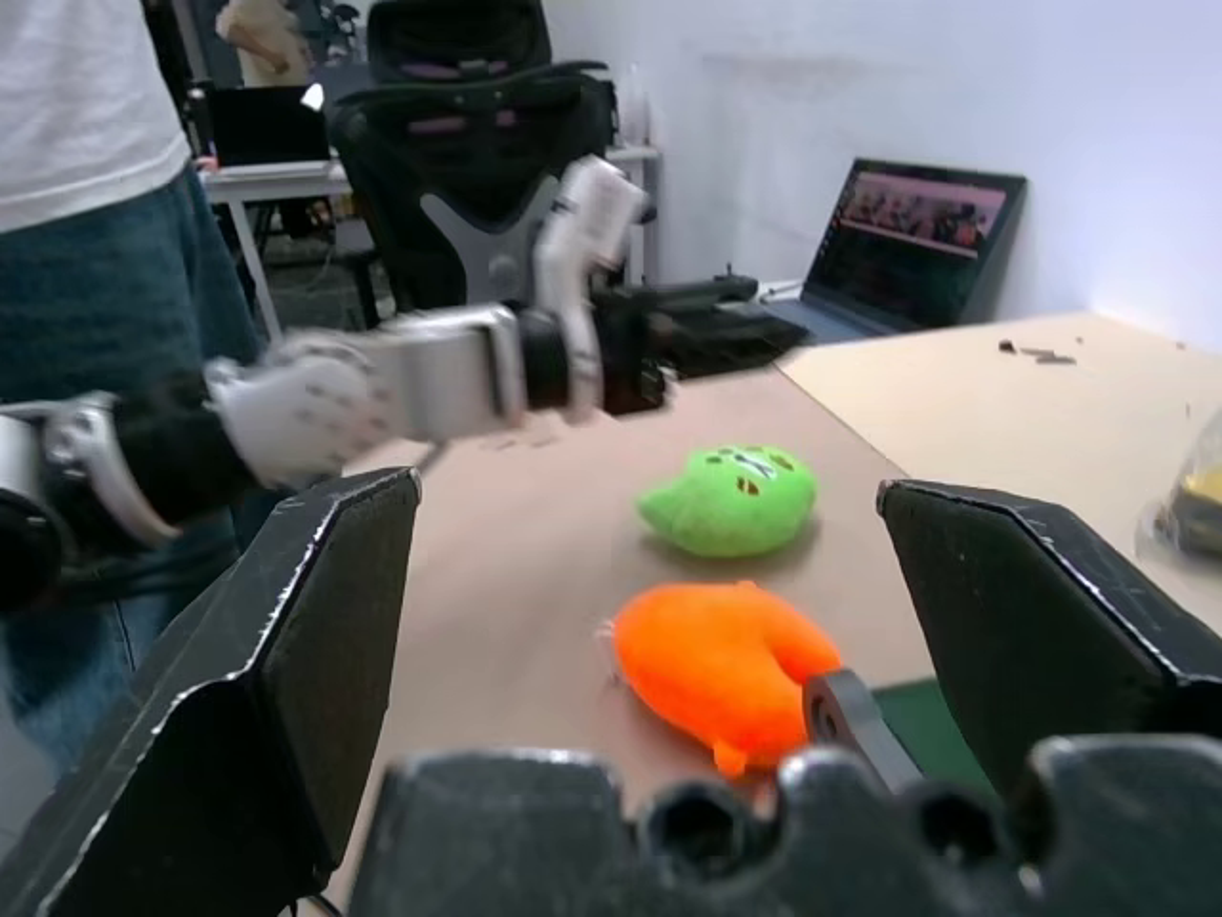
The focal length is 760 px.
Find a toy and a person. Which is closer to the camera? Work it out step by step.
Toy: at (736, 503), depth ≈ 41.3 cm
Person: at (96, 191), depth ≈ 57.6 cm
Depths: 41.3 < 57.6
Answer: toy
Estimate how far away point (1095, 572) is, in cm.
6.7
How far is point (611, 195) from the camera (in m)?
0.341
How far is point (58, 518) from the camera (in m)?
0.294
